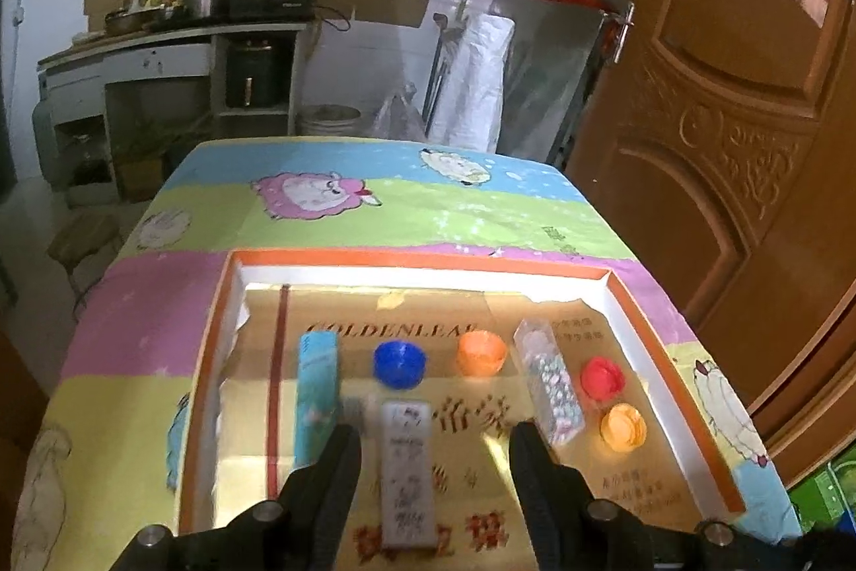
Prompt: To place the tray at (674, 400) at the horizontal centre of the image, should we move it left or right?
Response: left

Prompt: Is the red cap at (602, 379) found to the left or right of the long blue box at (318, 382) in this wrist-cam image?
Response: right

Prompt: In the wrist camera's frame, what's the left/right, up/down and forward/back translation from the red cap at (602, 379) to the orange cap at (481, 352)? (Unit: cm) Roughly is fine.
Response: 8 to the left; 2 up; 1 back

